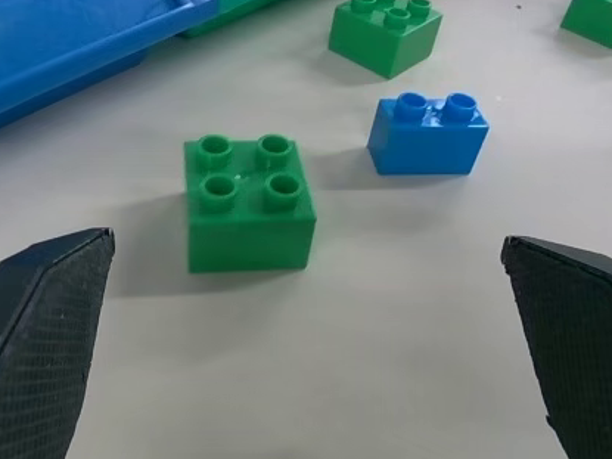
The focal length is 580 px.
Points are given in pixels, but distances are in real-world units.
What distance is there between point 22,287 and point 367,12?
193mm

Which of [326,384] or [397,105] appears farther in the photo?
[397,105]

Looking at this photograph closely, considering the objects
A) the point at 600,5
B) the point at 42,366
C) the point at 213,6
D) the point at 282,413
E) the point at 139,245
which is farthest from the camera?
the point at 600,5

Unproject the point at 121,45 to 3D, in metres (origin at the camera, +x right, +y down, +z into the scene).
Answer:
(-0.054, -0.054, 0.166)

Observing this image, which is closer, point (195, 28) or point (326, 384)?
point (326, 384)

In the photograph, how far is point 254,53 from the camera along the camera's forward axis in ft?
0.763

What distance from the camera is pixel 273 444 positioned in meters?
0.119

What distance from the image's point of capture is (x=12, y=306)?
6.7cm

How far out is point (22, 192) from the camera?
0.163 meters

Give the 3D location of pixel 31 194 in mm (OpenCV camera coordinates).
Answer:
(-79, -10, 163)

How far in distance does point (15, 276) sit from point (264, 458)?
2.60 inches

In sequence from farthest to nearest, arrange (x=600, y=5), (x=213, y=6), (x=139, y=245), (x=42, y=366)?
1. (x=600, y=5)
2. (x=213, y=6)
3. (x=139, y=245)
4. (x=42, y=366)

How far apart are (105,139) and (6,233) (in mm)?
46

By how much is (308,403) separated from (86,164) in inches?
3.97

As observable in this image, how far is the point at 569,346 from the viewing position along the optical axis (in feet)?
0.276

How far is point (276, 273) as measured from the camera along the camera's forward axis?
153 millimetres

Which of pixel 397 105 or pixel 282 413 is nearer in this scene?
pixel 282 413

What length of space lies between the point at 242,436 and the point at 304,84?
141 mm

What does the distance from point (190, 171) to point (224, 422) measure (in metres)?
0.063

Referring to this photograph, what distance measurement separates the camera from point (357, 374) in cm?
13.3

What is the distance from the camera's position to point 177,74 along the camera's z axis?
0.215 meters

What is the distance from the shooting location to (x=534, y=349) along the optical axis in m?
0.095

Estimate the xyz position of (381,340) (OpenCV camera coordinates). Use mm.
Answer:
(18, 26, 141)
